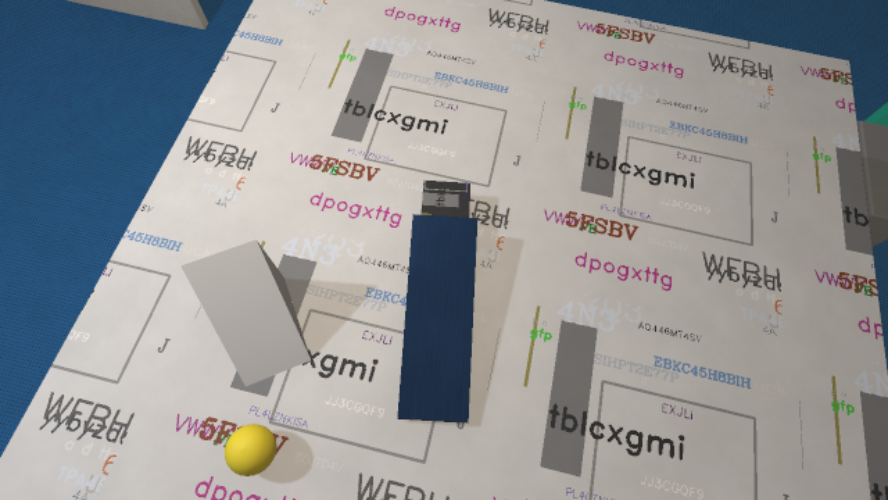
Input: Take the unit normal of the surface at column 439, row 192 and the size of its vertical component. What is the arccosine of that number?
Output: 0°
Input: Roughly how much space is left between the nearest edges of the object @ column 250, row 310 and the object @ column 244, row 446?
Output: 40mm
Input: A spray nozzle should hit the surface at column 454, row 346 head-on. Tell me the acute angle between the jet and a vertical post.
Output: 11°
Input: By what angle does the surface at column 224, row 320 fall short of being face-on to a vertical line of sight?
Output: 46°
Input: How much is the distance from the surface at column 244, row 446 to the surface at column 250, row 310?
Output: 109mm
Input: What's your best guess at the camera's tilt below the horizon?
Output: 66°
